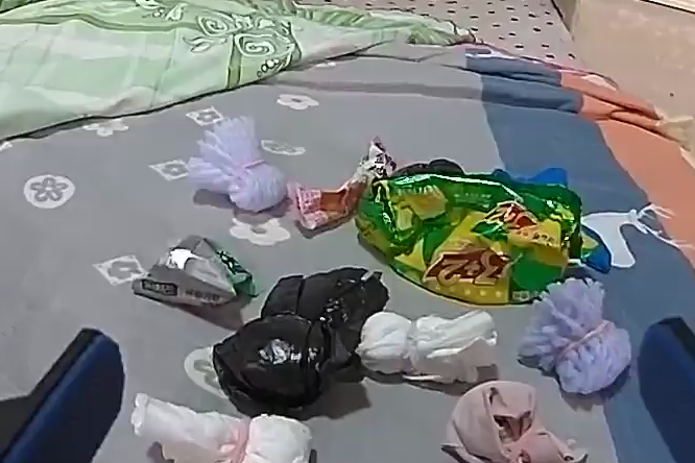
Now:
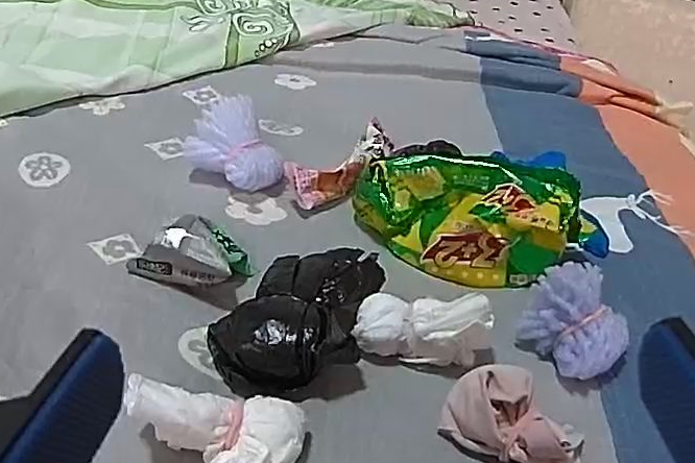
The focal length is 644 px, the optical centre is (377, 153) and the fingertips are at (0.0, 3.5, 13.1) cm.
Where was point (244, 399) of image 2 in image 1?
[250, 418]
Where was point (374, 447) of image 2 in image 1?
out of view
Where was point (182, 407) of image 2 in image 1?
[188, 426]
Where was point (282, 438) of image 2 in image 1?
[287, 456]
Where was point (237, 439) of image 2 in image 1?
[243, 457]
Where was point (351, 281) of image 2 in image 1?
[354, 300]
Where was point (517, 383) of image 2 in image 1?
[520, 398]
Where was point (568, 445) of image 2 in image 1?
[571, 459]
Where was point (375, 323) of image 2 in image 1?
[378, 342]
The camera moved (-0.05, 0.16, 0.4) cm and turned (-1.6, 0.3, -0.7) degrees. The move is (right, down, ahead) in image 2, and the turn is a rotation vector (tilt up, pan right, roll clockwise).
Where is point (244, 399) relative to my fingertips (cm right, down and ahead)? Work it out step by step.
Same point in image 1: (250, 418)
Lens distortion: too large to triangulate
Depth by eye ≈ 31.5 cm
Right of the camera ≈ -7.0 cm
Down from the camera ≈ 12.9 cm
Offset = (right, down, depth) − fingertips = (-7.0, 12.9, 31.5) − (0.0, 3.5, 13.1) = (-7.0, 9.4, 18.4) cm
Is that point where the fingertips would close? no
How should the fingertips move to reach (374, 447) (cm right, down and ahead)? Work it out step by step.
Same point in image 1: out of view, so can't triangulate
Depth by eye ≈ 29.8 cm
Right of the camera ≈ -0.2 cm
Down from the camera ≈ 14.7 cm
Offset = (right, down, depth) − fingertips = (-0.2, 14.7, 29.8) − (0.0, 3.5, 13.1) = (-0.2, 11.2, 16.7) cm
Is that point where the fingertips would close? no
